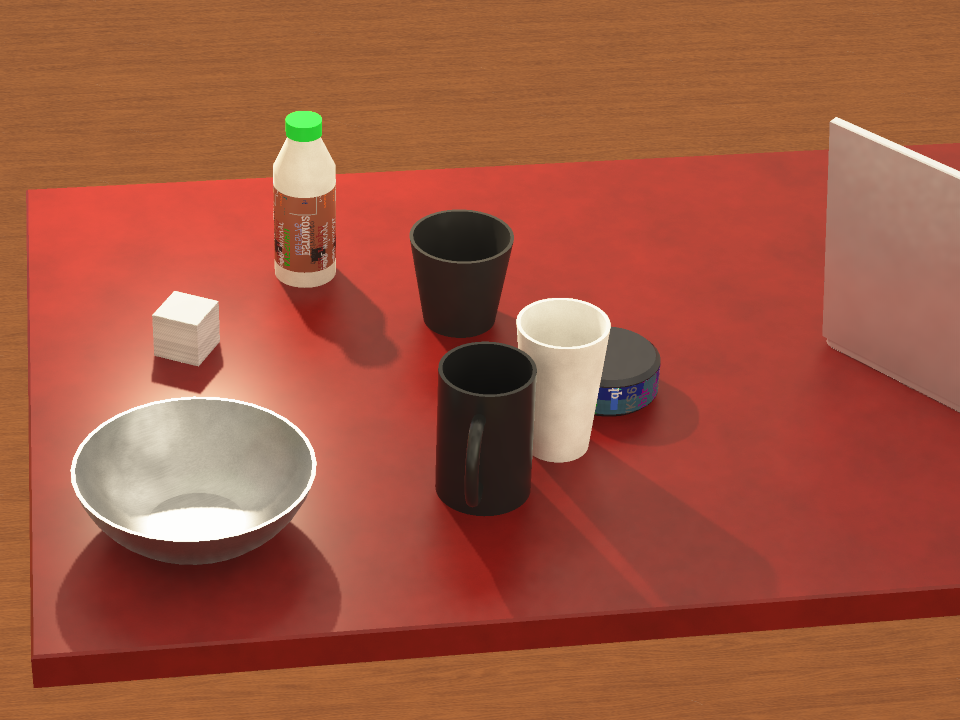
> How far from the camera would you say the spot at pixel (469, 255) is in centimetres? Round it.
208 centimeters
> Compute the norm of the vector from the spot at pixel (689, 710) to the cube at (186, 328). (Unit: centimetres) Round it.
107 centimeters
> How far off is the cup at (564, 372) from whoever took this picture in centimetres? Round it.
186 centimeters
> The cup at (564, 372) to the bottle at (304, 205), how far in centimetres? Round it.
33 centimeters
